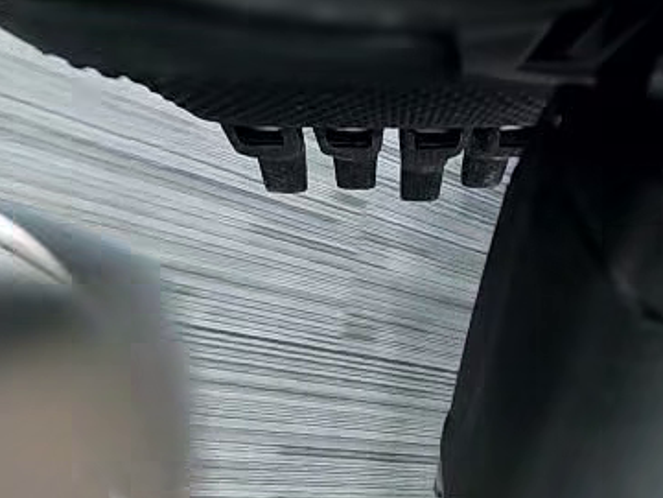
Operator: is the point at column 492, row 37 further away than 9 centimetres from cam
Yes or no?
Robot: No.
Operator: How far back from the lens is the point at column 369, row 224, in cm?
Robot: Approximately 73.3 centimetres.
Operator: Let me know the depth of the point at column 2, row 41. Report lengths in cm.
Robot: Estimated at 56.0 centimetres.
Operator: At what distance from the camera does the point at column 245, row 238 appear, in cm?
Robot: It's about 65.3 centimetres away.
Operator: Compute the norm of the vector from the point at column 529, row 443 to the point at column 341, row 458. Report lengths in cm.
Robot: 67.6 centimetres
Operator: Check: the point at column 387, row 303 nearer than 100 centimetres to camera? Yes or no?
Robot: Yes.
